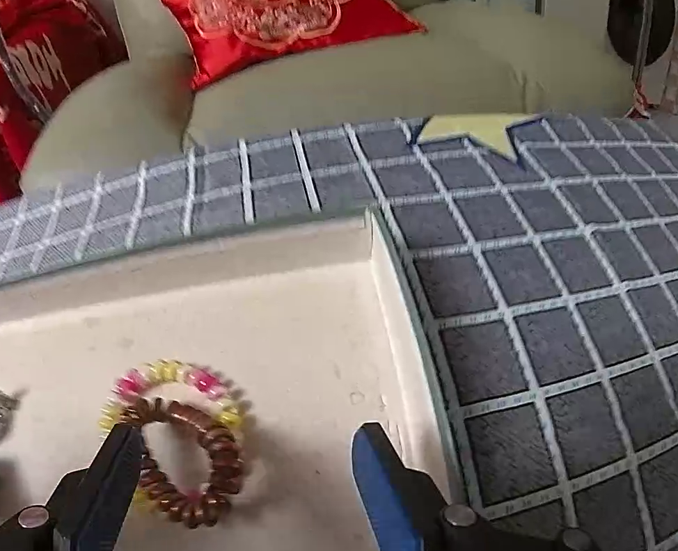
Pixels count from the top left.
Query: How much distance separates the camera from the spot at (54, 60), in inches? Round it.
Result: The distance from the camera to the spot at (54, 60) is 31 in.
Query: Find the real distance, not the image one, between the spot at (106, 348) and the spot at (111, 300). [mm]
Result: As the crow flies, the spot at (106, 348) to the spot at (111, 300) is 30 mm.
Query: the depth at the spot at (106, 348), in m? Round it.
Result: In this image, the depth of the spot at (106, 348) is roughly 0.19 m.
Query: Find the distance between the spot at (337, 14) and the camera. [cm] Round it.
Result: The camera is separated from the spot at (337, 14) by 65 cm.
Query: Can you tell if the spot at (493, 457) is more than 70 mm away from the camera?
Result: yes
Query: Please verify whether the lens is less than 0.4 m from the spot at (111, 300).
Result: yes
